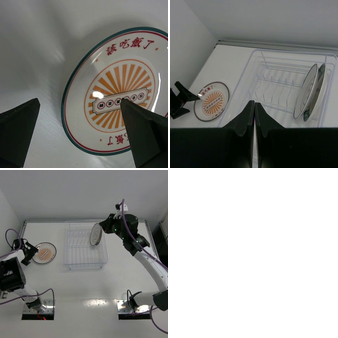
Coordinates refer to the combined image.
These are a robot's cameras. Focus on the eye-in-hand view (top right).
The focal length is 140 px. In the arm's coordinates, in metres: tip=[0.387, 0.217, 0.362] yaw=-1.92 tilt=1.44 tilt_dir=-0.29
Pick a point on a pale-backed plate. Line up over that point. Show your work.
Pale-backed plate: pixel (305, 93)
Spot straight below the gripper: (297, 150)
Gap right in the image: about 0.059 m
Gap up in the image: about 0.148 m
Image right, in the arm's axes = (cos(yaw), sin(yaw)) = (cos(-1.92), sin(-1.92)) = (-0.342, -0.940)
Image up, in the arm's axes = (-sin(yaw), cos(yaw)) = (0.940, -0.342)
Move = gap right * image right + gap up * image up = 0.059 * (-0.342, -0.940) + 0.148 * (0.940, -0.342) = (0.119, -0.106) m
Goal = tip + move = (0.387, 0.217) + (0.119, -0.106) = (0.506, 0.111) m
Length of the move = sqrt(0.119^2 + (-0.106)^2) = 0.159 m
Lined up already (within 0.02 m)? 0.159 >= 0.02, so no
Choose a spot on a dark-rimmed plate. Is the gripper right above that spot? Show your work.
Dark-rimmed plate: pixel (320, 82)
Spot straight below the gripper: (297, 150)
Gap right in the image: about 0.100 m
Gap up in the image: about 0.130 m
Image right, in the arm's axes = (cos(yaw), sin(yaw)) = (cos(-1.92), sin(-1.92)) = (-0.342, -0.940)
Image up, in the arm's axes = (-sin(yaw), cos(yaw)) = (0.940, -0.342)
Move = gap right * image right + gap up * image up = 0.100 * (-0.342, -0.940) + 0.130 * (0.940, -0.342) = (0.088, -0.138) m
Goal = tip + move = (0.387, 0.217) + (0.088, -0.138) = (0.475, 0.079) m
Length of the move = sqrt(0.088^2 + (-0.138)^2) = 0.164 m
Lined up (within 0.02 m)? 0.164 >= 0.02, so no
